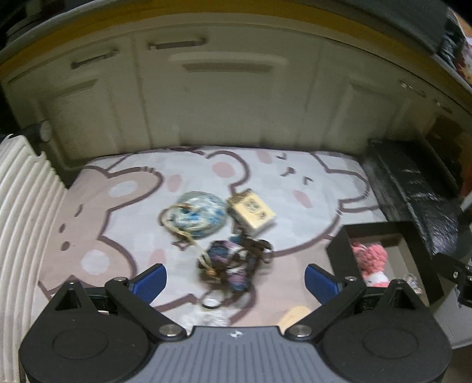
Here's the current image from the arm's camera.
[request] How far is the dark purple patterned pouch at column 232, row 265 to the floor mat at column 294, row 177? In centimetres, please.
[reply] Around 27.1 cm
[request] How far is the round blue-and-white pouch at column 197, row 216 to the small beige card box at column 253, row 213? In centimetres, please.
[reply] Around 9.4 cm
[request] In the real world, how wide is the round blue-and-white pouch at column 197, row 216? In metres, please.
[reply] Around 0.090 m
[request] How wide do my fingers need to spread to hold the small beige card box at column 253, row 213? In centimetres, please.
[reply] Around 7.9 cm
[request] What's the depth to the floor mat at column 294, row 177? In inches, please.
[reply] Around 18.6 in
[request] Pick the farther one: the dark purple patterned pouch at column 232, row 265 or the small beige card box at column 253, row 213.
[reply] The small beige card box
